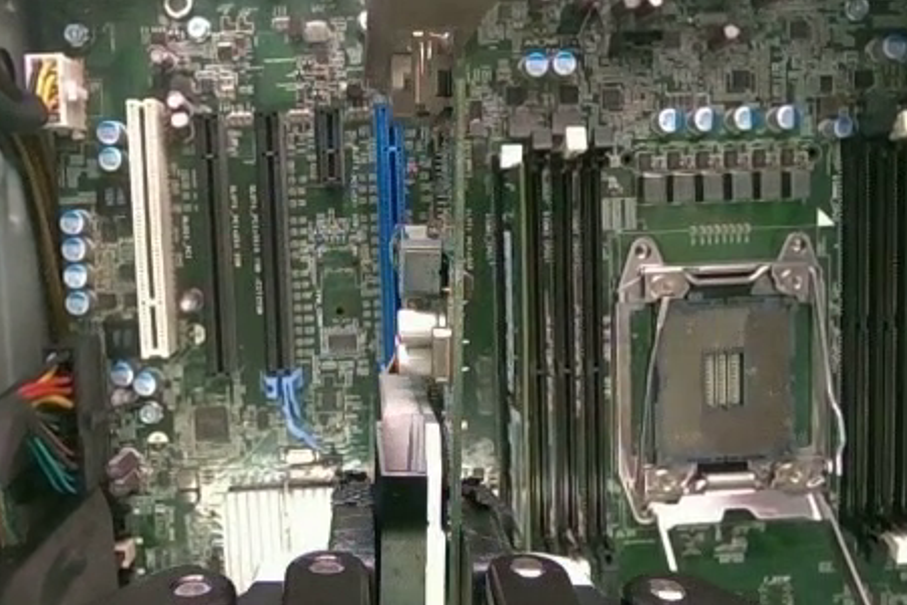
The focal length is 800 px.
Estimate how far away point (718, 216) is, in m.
0.28
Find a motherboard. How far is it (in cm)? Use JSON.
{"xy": [680, 194], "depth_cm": 27.5}
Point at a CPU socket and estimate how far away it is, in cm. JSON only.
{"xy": [724, 386], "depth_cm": 28.2}
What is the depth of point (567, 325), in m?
0.28
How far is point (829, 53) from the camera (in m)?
0.28
